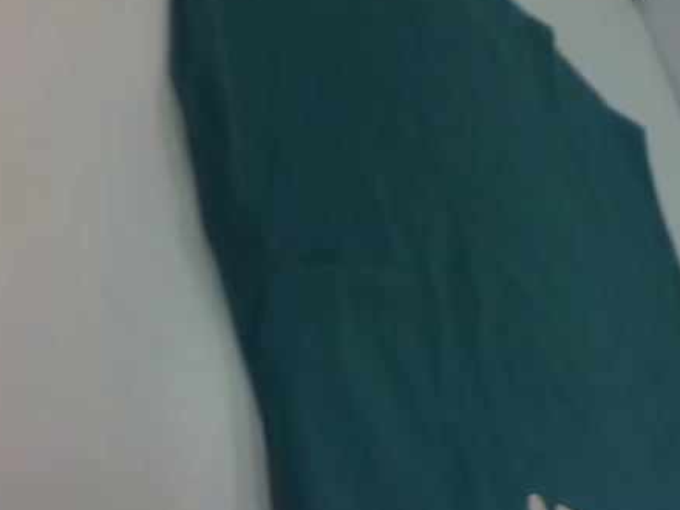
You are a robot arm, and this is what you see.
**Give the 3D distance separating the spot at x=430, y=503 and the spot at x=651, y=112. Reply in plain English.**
They're about 77.9 cm apart.

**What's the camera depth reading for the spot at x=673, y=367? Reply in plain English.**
The spot at x=673, y=367 sits about 59.6 cm away.

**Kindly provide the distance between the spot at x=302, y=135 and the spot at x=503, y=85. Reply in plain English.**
Close to 27.8 cm.

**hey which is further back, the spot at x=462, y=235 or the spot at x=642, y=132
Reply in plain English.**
It's the spot at x=642, y=132.

